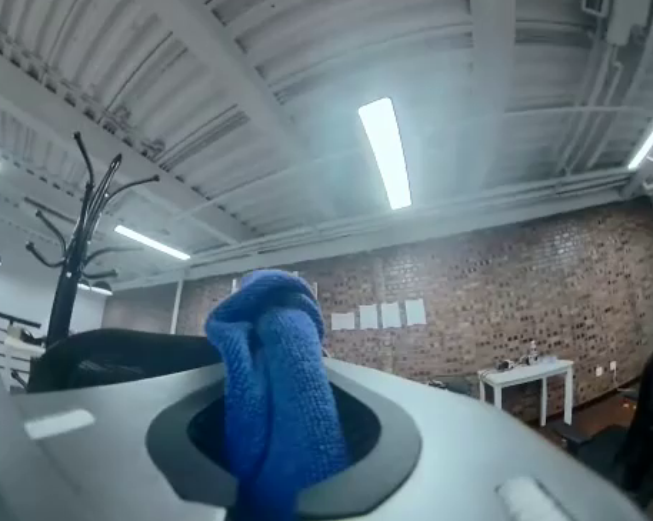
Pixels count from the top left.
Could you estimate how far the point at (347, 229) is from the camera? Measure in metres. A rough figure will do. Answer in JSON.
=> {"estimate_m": 2.7}
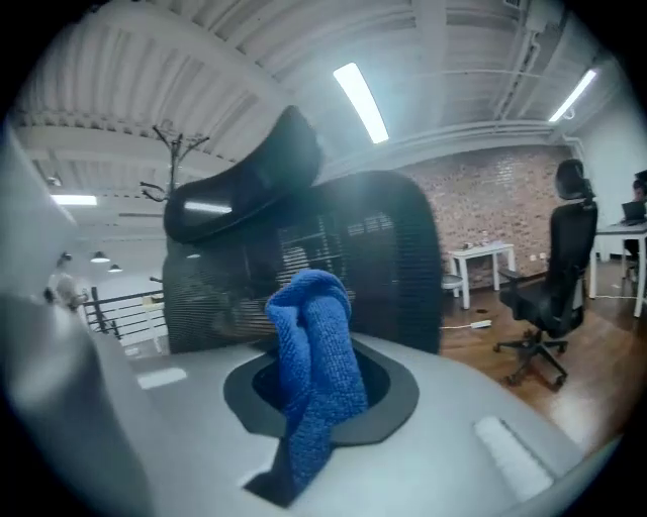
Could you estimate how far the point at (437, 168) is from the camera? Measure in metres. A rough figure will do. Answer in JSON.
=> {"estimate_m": 2.0}
